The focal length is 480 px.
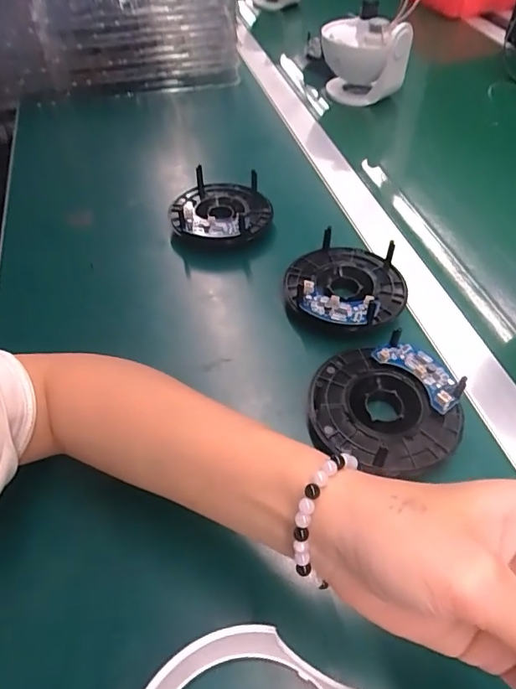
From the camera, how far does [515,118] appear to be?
0.833 m

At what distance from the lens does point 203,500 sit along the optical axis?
221mm

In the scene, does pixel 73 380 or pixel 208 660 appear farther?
pixel 73 380

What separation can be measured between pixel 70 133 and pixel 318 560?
71.9 cm

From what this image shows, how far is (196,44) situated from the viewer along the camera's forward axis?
0.671 meters

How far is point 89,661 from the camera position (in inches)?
9.83

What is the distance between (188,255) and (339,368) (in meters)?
0.205

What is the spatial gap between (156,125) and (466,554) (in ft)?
2.233

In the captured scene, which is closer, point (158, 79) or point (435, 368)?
point (435, 368)

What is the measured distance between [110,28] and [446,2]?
73.1 cm

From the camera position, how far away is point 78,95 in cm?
66.7

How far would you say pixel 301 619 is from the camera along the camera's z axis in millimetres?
304

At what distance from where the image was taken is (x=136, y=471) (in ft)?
0.840

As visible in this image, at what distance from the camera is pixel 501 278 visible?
107.5 centimetres

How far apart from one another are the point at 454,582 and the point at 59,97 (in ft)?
2.491

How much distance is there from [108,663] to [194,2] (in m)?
0.724

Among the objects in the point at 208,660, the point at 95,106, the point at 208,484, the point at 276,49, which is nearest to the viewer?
the point at 208,484

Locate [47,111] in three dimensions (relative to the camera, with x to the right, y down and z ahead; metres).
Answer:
(-0.301, -0.333, 0.680)

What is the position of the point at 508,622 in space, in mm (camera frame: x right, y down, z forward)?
(69, 77, 132)

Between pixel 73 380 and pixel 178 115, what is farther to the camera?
pixel 178 115

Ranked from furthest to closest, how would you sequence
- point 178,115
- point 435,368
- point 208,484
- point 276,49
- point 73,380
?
point 276,49, point 178,115, point 435,368, point 73,380, point 208,484

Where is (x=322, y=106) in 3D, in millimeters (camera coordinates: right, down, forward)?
(101, -377, 752)

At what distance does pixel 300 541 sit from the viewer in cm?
17.5
